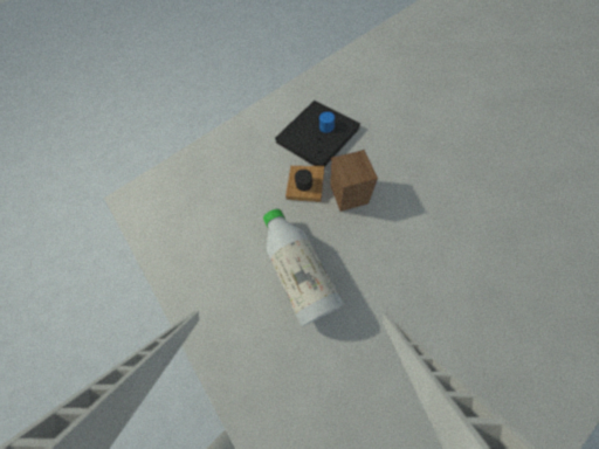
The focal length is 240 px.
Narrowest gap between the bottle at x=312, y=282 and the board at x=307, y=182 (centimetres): 3.6
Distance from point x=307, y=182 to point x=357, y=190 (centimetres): 7.8
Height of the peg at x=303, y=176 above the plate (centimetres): 2.1
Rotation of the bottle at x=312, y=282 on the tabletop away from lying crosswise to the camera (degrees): 64
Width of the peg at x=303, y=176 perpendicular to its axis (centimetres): 2.8
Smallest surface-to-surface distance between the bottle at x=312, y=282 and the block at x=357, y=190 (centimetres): 7.0
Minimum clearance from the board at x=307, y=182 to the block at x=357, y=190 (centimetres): 1.2
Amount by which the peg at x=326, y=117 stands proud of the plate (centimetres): 2.2
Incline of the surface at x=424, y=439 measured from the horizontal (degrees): 0
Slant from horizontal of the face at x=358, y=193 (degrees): 90
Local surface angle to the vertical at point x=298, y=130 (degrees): 90
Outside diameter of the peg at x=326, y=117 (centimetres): 2.5
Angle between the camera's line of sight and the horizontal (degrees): 66
